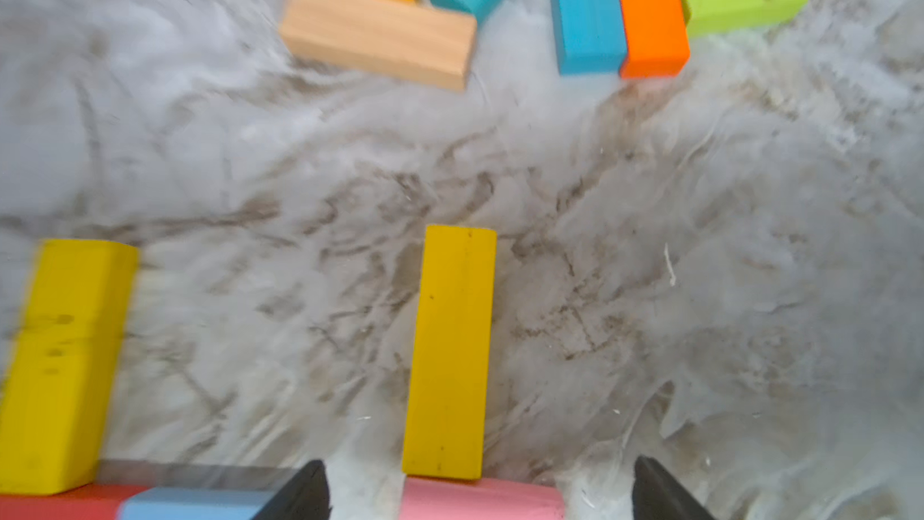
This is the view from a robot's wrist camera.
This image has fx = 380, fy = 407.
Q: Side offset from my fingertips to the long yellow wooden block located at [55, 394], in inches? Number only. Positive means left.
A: 6.4
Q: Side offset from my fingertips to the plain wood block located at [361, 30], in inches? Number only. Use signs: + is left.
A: 2.3
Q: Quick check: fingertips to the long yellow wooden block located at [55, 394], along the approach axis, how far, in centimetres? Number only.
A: 4.5
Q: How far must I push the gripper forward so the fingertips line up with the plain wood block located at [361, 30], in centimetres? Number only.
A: 14.0
